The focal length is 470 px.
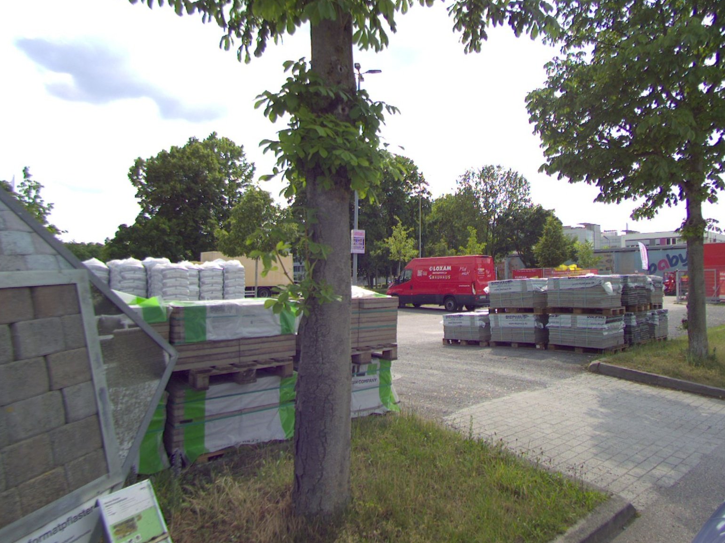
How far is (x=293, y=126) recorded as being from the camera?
93.4 inches

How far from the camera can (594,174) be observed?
756 cm

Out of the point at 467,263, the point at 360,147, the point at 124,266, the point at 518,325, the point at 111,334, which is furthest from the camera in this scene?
the point at 467,263

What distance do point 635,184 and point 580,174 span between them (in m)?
1.38

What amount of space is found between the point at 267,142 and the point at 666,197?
9.31 metres

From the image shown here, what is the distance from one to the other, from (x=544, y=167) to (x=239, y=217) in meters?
15.5

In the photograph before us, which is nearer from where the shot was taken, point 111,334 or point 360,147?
point 360,147

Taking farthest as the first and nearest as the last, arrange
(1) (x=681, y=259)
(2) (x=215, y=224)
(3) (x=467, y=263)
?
(1) (x=681, y=259), (2) (x=215, y=224), (3) (x=467, y=263)

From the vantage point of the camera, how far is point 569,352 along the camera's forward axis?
8.64m

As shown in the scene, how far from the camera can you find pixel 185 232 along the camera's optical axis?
57.0 m

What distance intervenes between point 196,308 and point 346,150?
1699 mm

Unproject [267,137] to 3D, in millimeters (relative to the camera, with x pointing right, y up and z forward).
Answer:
(-488, 666, 2404)

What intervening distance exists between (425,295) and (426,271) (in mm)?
1121

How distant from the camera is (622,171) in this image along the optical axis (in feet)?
23.5

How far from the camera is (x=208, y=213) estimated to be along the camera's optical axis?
58.7m

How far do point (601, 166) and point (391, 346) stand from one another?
5.56 m

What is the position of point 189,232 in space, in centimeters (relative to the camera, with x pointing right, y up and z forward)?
(-2127, 457, 5754)

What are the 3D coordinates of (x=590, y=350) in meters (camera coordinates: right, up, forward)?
(4.31, -1.43, 8.86)

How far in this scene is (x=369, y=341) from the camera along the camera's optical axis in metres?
11.7

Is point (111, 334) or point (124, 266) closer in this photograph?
point (111, 334)

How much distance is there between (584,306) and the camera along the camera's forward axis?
875 cm

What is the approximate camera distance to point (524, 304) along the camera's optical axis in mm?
9420

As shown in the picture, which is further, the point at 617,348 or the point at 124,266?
the point at 124,266
